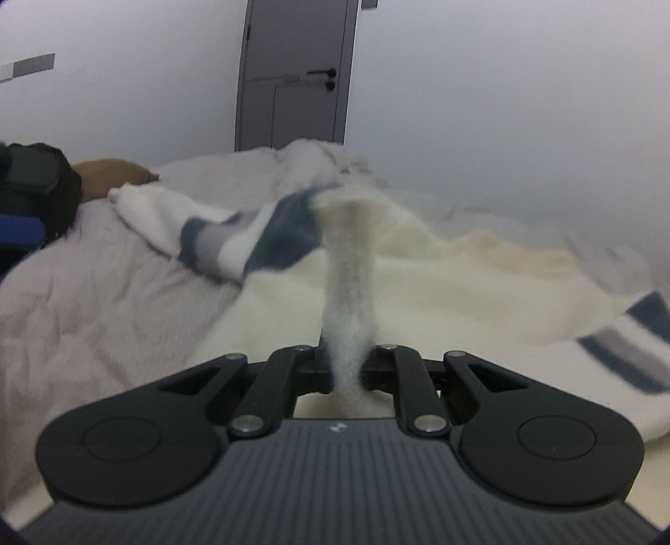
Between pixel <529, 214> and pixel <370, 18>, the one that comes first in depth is pixel <529, 214>.
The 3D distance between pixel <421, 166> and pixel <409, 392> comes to 1289mm.
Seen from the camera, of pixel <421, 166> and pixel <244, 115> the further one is pixel <244, 115>.
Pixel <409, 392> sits 71mm from the camera.
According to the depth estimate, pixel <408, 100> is 1184mm from the camera.
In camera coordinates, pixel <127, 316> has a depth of 228mm.
